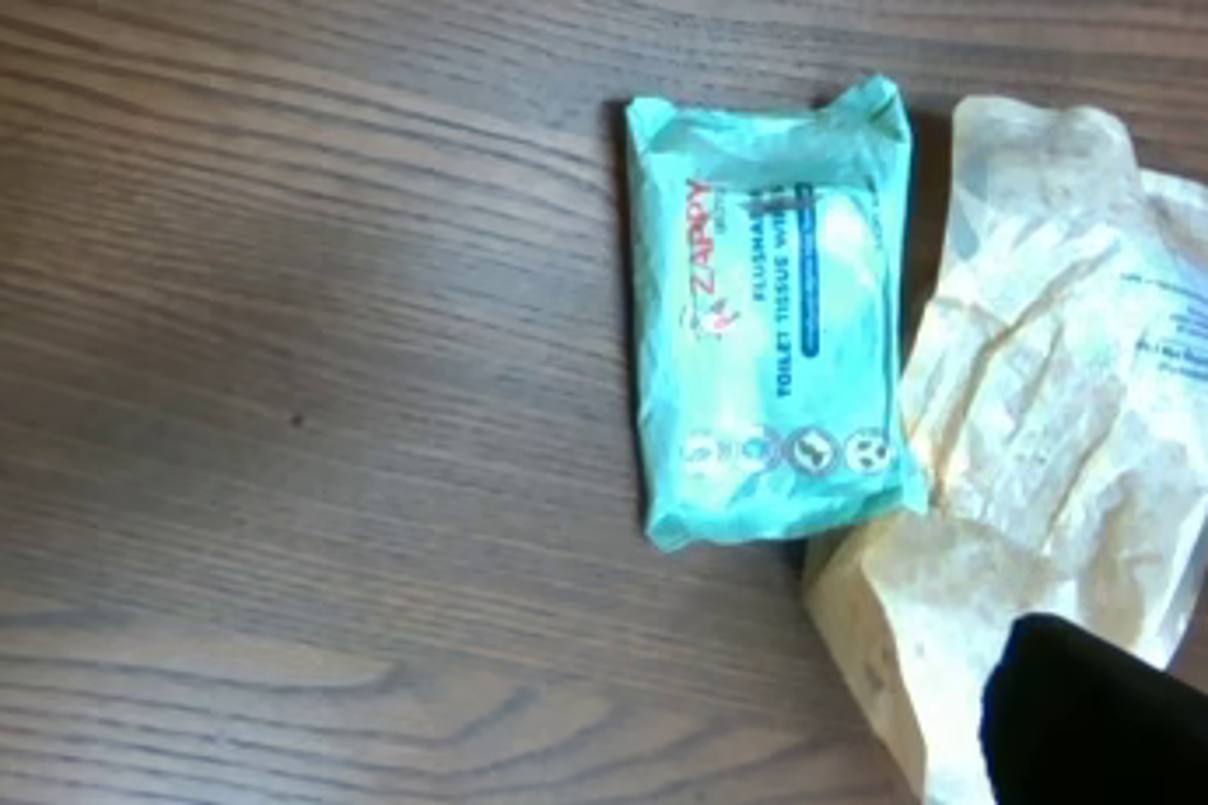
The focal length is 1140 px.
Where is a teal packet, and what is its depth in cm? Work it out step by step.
Location: (765, 190)
Endpoints: (765, 118), (786, 538)
Size in pixels = √((786 - 765)² + (538 - 118)²) = 421 px
Real size ≈ 11.9 cm
Depth = focal length · real size / size in pixels = 1140 · 11.9 / 421 = 32.2 cm
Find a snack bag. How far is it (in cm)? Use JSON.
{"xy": [1122, 278], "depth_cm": 30.0}
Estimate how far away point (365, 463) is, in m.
0.328
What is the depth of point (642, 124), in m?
0.316
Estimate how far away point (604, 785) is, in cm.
34.5
